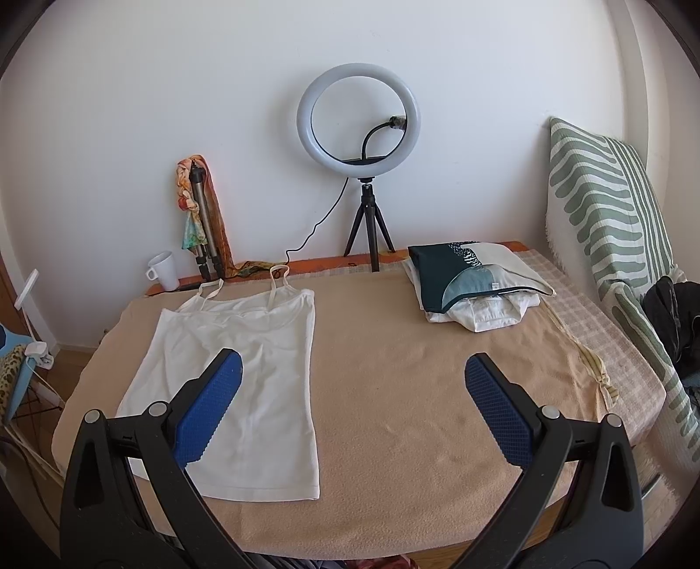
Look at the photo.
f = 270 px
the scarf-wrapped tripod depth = 22.8 inches
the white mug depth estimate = 24.3 inches
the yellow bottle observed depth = not found
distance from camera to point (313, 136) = 19.8 inches
